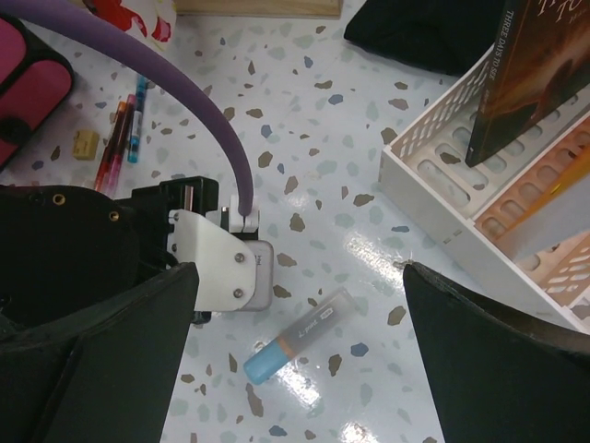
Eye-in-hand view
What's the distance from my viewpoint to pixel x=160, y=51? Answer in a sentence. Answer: The photo places pixel x=160, y=51 at a depth of 321 millimeters.
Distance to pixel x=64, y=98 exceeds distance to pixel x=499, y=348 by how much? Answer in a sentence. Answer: Behind pixel x=499, y=348, at a greater camera distance, sits pixel x=64, y=98, by 358 millimeters.
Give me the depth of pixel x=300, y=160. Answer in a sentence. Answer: The photo places pixel x=300, y=160 at a depth of 377 millimeters.
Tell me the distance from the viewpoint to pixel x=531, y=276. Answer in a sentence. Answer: The distance from the camera to pixel x=531, y=276 comes out to 315 millimeters.
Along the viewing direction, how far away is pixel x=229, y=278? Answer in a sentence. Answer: Pixel x=229, y=278 sits 195 millimeters from the camera.
